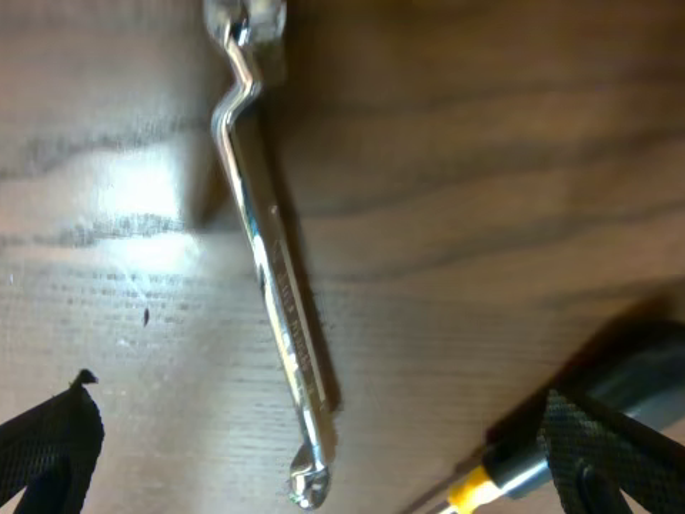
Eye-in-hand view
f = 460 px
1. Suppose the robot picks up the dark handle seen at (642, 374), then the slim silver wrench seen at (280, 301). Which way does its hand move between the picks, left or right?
Left
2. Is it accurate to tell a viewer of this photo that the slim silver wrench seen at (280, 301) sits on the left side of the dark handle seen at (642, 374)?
Yes
